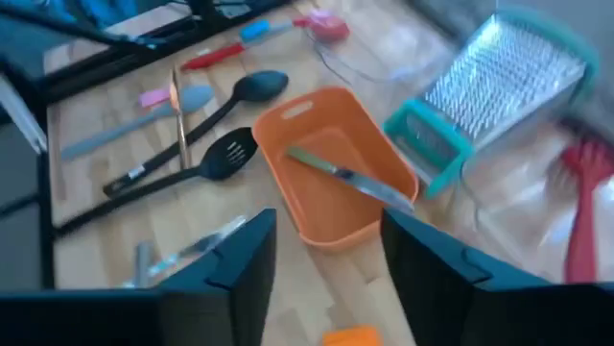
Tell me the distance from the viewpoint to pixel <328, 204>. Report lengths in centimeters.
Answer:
42.3 cm, roughly.
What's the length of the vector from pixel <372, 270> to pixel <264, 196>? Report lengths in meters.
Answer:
It comes to 0.178 m.
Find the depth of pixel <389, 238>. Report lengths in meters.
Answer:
Depth: 0.099 m.
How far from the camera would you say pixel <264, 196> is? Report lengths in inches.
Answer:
Pixel <264, 196> sits about 17.6 in away.
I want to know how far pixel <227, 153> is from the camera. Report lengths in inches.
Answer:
I'd say 18.3 in.
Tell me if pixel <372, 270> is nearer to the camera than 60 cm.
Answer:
Yep
